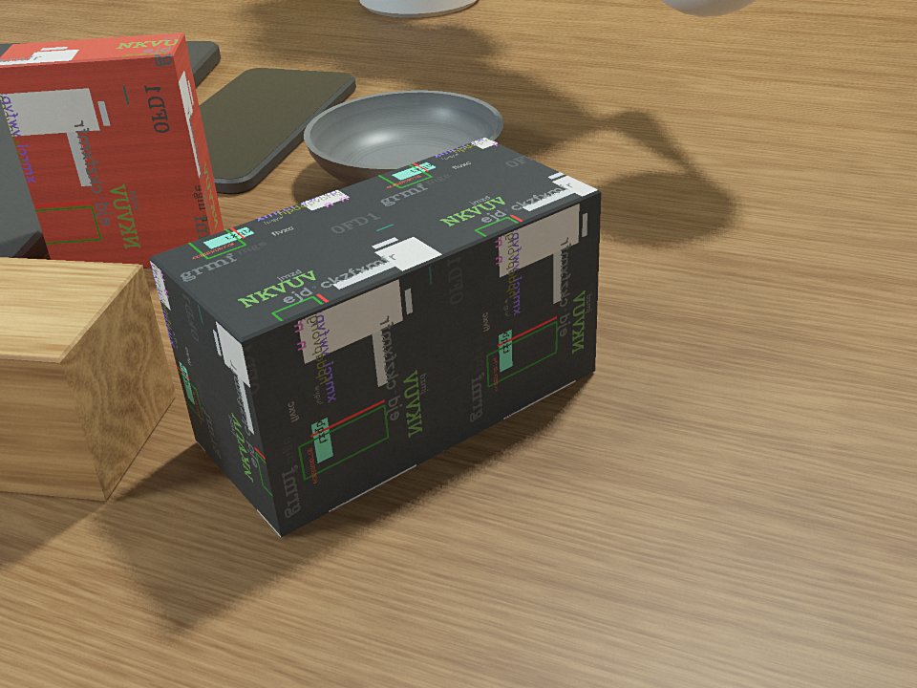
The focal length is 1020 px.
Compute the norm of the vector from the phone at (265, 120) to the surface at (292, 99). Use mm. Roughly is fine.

Approx. 32 millimetres

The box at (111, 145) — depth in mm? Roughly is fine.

Approx. 413 millimetres

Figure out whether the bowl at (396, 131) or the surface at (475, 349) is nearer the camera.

The surface at (475, 349)

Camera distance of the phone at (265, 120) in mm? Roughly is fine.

Approx. 559 millimetres

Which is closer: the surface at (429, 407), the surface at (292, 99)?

The surface at (429, 407)

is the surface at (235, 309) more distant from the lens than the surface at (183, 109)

Nope

